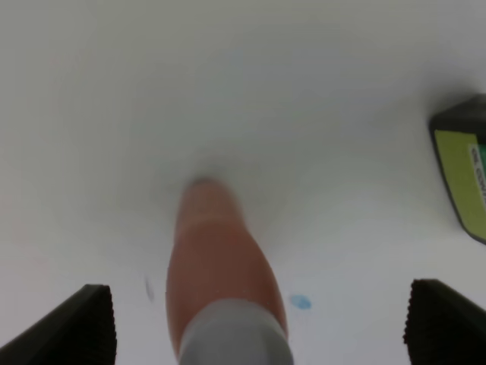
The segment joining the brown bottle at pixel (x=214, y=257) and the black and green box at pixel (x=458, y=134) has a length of 12.2cm.
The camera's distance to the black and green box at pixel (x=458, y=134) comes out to 19.6cm.
